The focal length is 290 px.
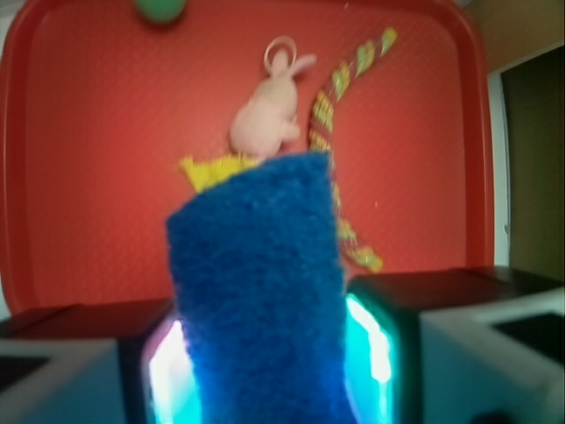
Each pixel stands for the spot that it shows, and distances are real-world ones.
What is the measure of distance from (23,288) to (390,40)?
14.24 inches

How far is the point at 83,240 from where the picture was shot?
21.9 centimetres

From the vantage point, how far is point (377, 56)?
0.799 ft

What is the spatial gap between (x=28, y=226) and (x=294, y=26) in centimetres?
26.4

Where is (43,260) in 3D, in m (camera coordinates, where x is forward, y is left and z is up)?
(0.215, 0.174, -0.034)

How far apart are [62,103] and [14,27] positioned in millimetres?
70

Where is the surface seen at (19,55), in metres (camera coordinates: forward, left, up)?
(0.198, 0.191, 0.123)

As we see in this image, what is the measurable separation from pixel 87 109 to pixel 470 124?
0.33m

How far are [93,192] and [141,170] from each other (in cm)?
4.0

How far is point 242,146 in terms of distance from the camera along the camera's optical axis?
21.4 cm

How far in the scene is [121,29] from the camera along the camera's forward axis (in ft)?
0.71

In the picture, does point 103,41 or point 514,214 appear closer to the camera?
point 103,41

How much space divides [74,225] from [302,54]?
0.745 feet

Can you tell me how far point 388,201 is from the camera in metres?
0.25

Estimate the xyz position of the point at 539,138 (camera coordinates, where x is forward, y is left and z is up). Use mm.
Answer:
(248, -255, 73)

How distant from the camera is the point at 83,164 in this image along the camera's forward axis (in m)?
0.22

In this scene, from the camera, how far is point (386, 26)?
0.803ft

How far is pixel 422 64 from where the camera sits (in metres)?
0.25

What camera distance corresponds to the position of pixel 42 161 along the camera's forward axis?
0.21 meters
